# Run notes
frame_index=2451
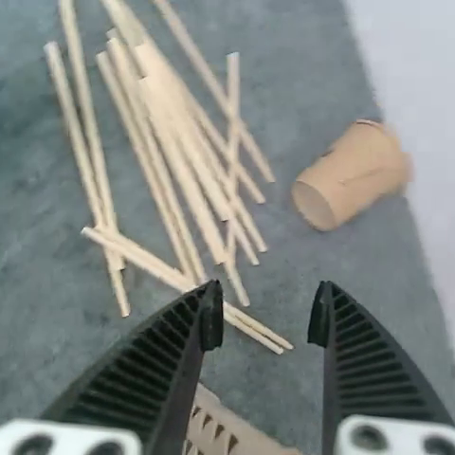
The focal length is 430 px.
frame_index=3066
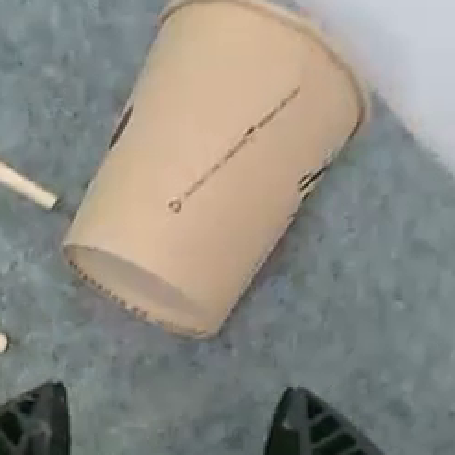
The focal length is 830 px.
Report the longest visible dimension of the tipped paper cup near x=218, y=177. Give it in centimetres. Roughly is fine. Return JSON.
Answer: {"answer_cm": 10}
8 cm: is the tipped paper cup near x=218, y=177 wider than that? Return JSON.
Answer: {"answer": false}
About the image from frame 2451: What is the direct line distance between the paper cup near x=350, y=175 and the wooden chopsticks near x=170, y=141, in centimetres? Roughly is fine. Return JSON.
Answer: {"answer_cm": 15}
